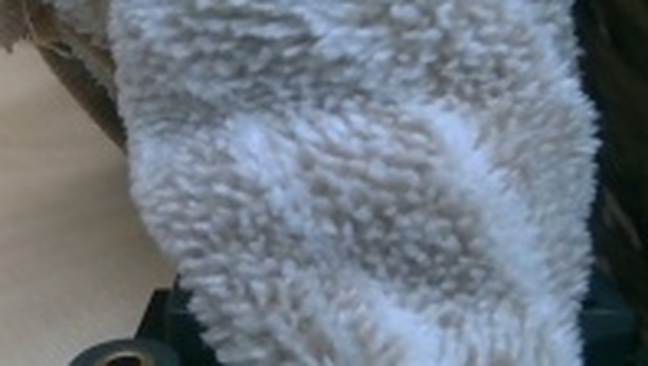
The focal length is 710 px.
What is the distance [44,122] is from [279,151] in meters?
0.110

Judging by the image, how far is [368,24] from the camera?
6.8 centimetres

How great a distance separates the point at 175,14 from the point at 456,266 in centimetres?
3.7

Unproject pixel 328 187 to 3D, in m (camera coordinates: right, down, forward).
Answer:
(0.000, 0.001, 0.069)

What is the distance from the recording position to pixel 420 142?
2.69 inches

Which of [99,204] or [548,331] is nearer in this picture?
[548,331]

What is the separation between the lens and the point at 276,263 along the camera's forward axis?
7.1 centimetres

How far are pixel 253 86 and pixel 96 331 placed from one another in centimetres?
8.5

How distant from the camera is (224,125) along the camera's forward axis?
0.072m

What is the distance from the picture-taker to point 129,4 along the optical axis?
2.75 inches

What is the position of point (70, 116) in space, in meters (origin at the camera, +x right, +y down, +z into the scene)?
(-0.059, -0.016, 0.164)

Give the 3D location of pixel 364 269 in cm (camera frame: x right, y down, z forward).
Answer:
(0.4, 0.9, 7.1)

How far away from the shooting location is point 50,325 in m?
0.136

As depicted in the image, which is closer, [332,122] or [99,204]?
[332,122]

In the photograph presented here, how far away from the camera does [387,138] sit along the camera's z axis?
0.225 feet

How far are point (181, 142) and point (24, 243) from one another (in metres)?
0.087

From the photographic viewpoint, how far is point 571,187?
74 mm

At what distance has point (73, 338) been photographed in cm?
13.5

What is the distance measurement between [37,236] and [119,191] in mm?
20

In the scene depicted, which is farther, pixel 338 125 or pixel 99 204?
pixel 99 204

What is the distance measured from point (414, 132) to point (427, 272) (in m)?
0.014
